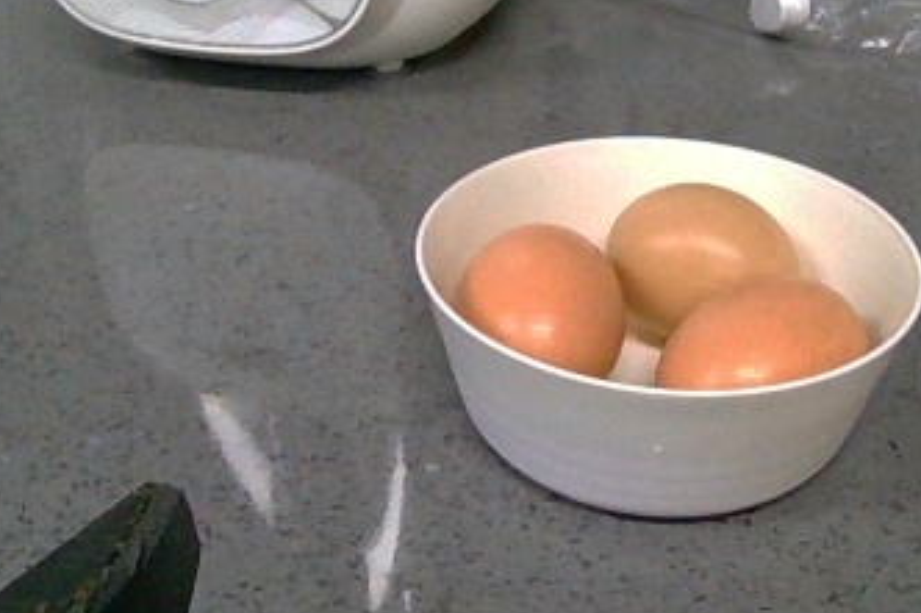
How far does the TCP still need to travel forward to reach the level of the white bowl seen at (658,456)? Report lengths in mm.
105
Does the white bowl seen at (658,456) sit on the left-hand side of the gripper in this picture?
No
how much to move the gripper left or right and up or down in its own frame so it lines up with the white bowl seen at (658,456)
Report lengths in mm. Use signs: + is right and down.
(17, 79)
